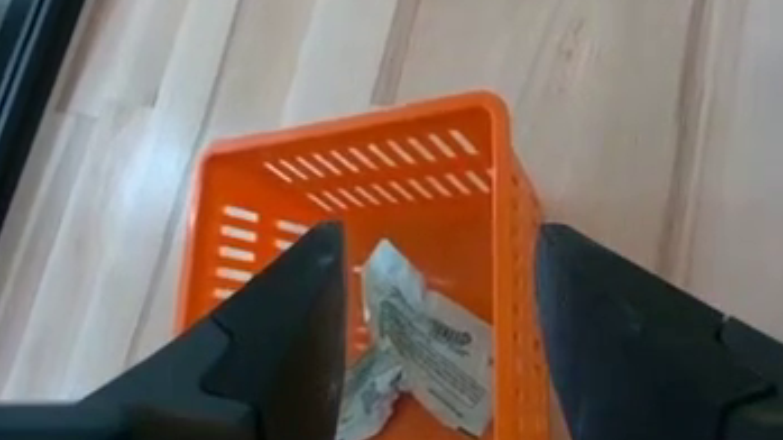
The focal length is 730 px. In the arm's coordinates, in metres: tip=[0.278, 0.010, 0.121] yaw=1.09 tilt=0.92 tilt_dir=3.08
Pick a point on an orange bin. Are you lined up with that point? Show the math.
Orange bin: pixel (241, 194)
Going straight down, the gripper lands at: (623, 364)
Offset right in the image ~ -0.111 m
Offset up in the image ~ 0.061 m
Image right, in the arm's axes = (cos(yaw), sin(yaw)) = (cos(1.09), sin(1.09)) = (0.462, 0.887)
Image up, in the arm's axes = (-sin(yaw), cos(yaw)) = (-0.887, 0.462)
Move = offset right * image right + offset up * image up = -0.111 * (0.462, 0.887) + 0.061 * (-0.887, 0.462) = (-0.105, -0.070) m
Goal = tip + move = (0.278, 0.010) + (-0.105, -0.070) = (0.173, -0.060) m
Length of the move = sqrt((-0.105)**2 + (-0.070)**2) = 0.126 m
Lined up (within 0.02 m)? 0.126 >= 0.02, so no
